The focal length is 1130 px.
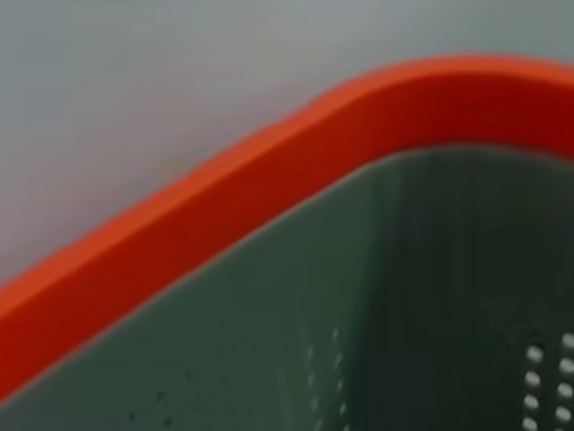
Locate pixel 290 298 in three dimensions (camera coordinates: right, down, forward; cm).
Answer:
(0.1, 2.3, 31.8)

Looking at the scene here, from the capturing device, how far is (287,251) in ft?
1.016

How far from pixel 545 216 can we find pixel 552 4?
127 millimetres

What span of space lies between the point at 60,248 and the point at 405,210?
10.2cm

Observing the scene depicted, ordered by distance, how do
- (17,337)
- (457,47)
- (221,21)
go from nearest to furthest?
(17,337) < (221,21) < (457,47)

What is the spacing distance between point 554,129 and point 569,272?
0.149 feet

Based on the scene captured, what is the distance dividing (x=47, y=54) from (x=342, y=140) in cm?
8.6

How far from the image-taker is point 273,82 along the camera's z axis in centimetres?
32.9

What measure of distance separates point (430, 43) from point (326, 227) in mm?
91

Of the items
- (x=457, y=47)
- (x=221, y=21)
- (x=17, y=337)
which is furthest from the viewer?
(x=457, y=47)

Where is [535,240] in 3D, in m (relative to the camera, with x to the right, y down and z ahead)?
(0.070, 0.007, 0.330)

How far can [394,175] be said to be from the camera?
1.063 feet

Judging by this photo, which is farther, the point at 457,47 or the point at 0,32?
the point at 457,47

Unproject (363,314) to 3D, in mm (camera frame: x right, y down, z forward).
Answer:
(23, 30, 343)

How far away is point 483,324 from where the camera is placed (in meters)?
0.354

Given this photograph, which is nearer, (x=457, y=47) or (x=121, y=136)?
(x=121, y=136)

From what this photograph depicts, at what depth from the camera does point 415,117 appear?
1.041ft

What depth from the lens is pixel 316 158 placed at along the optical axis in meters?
0.304

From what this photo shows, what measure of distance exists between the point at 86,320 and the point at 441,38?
6.78 inches

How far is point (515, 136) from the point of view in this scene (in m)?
0.315

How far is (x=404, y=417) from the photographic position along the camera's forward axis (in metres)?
0.373

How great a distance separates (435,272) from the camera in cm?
34.5
